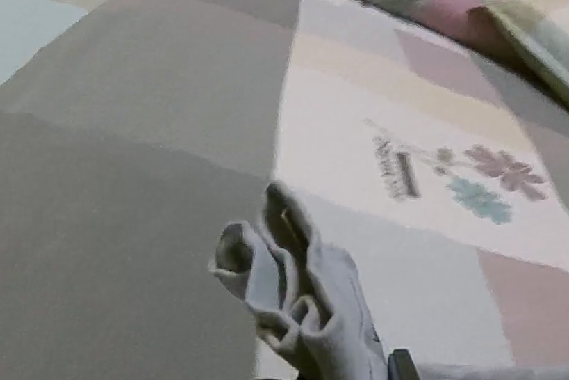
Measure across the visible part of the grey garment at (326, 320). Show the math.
Real size ≈ 2.4 cm
Opposite edges: (279, 354), (362, 296)
Size in the image = √((362 − 279)² + (354 − 296)²) = 101 px
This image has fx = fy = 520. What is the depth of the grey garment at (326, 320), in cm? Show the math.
Depth = focal length × real size ÷ size in the image = 520 × 2.4 ÷ 101 = 12.4 cm
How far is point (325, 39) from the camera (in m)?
0.68
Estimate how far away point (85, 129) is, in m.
0.34
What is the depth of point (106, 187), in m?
0.30
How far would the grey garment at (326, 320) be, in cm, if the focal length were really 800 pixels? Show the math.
Depth = focal length × real size ÷ size in the image = 800 × 2.4 ÷ 101 = 19.0 cm
